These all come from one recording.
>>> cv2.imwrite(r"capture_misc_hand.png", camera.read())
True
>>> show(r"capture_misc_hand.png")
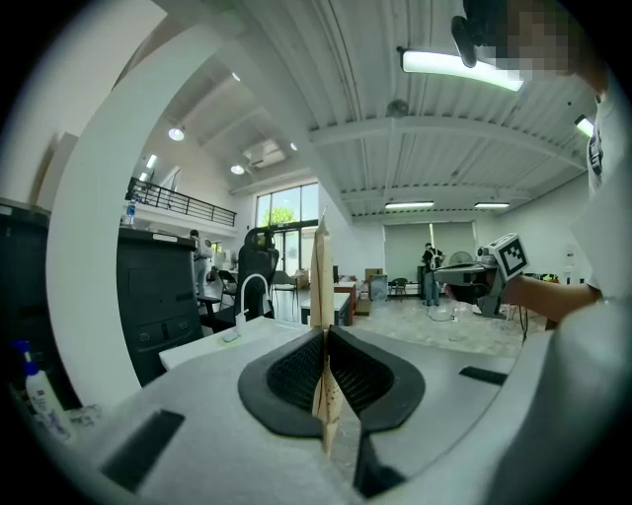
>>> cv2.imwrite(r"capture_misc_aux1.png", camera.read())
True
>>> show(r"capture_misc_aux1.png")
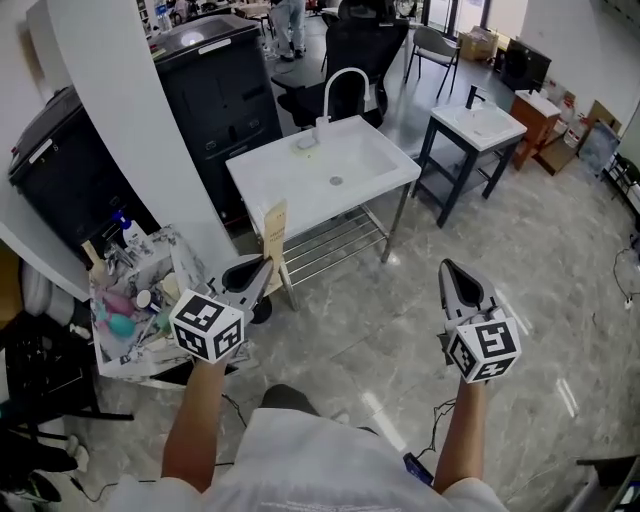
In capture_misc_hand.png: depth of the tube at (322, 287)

0.11 m

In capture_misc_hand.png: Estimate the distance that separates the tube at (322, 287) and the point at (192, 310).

1.00 m

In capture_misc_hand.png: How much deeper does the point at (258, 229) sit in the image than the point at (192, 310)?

0.39 m

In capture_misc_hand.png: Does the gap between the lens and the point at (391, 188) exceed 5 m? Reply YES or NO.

NO

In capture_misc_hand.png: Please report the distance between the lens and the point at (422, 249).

4.59 m

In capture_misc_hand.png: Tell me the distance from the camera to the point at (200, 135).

3.63 m

